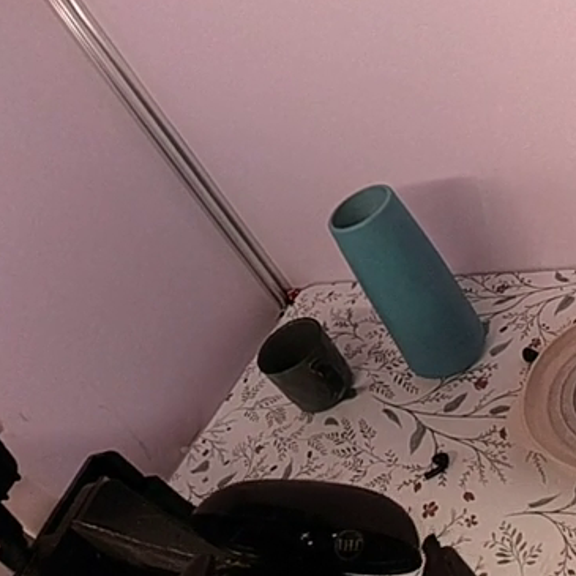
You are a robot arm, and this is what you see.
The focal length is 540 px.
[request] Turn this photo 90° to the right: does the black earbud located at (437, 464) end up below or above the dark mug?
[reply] below
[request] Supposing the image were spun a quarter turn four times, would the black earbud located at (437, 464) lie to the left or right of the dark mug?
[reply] right
